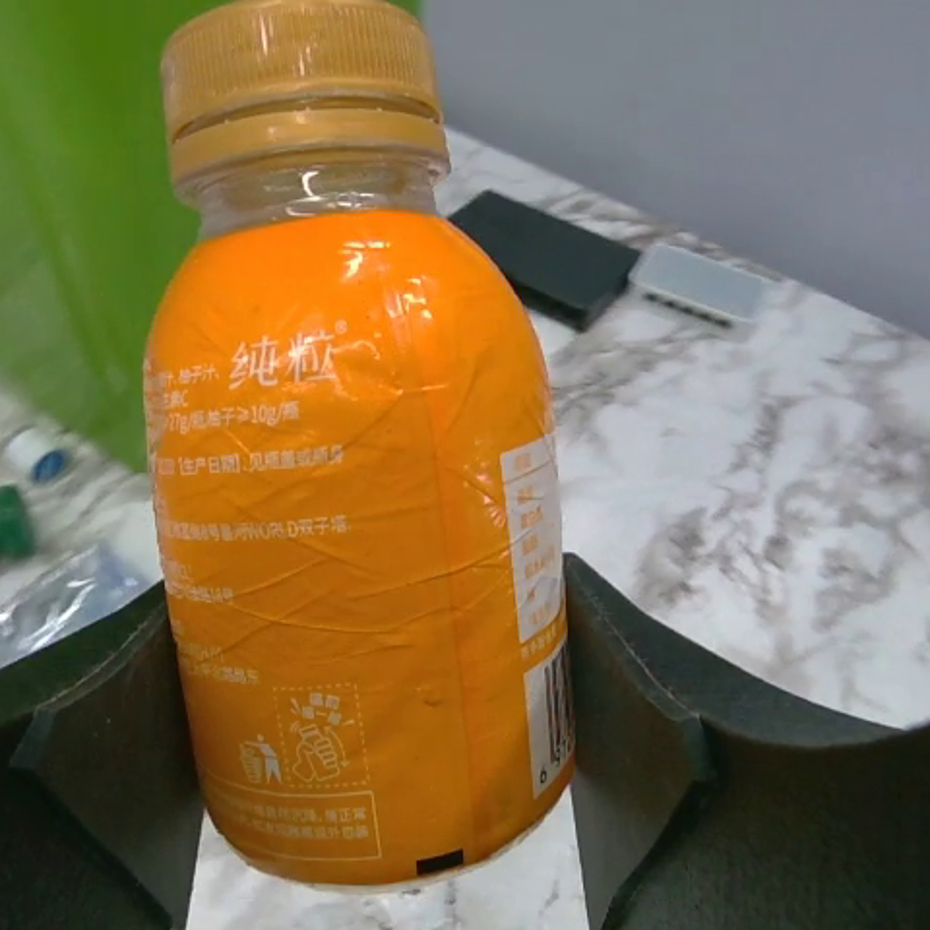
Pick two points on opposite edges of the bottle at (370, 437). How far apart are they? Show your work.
Real size ≈ 5.5 cm
Edge pixels: (149, 455), (551, 424)
Size in pixels = √((551 - 149)² + (455 - 424)²) = 403 px
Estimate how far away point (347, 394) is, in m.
0.089
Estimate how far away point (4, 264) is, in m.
0.389
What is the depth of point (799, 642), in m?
0.432
